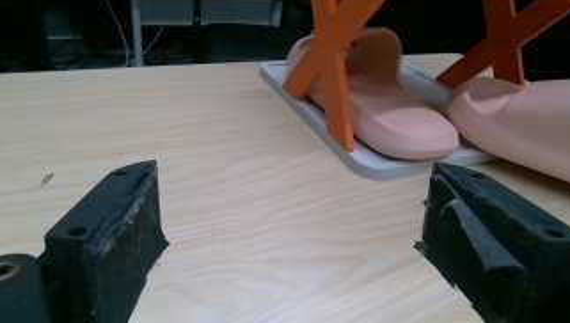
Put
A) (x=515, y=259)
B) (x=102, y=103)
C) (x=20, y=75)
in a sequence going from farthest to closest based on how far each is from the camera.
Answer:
(x=20, y=75)
(x=102, y=103)
(x=515, y=259)

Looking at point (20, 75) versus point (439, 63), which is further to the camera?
point (439, 63)

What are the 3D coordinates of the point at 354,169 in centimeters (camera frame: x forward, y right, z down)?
(34.3, 6.0, 0.7)

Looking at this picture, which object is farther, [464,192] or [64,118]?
[64,118]

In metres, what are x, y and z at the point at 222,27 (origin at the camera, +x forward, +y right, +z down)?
(1.380, -0.225, -0.482)

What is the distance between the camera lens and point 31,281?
0.058 m

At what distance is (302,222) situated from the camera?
280mm

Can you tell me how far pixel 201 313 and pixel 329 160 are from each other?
0.191 meters

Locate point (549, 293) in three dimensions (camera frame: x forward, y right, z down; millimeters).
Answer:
(70, 46, 23)

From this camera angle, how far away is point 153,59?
2058 mm

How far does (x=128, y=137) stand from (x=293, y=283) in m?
0.206

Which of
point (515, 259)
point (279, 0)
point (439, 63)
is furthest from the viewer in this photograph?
point (279, 0)

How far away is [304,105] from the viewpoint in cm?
42.1

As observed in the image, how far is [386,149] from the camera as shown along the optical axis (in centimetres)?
34.5

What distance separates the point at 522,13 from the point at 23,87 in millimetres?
543

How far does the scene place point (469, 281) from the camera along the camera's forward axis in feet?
0.274

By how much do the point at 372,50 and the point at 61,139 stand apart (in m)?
0.326

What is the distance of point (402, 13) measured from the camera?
160.5 cm

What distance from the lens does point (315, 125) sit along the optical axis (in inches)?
15.62

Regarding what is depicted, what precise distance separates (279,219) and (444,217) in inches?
7.60

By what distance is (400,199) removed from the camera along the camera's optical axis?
1.053 ft

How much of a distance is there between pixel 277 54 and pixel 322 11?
2.873 ft

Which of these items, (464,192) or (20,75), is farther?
(20,75)
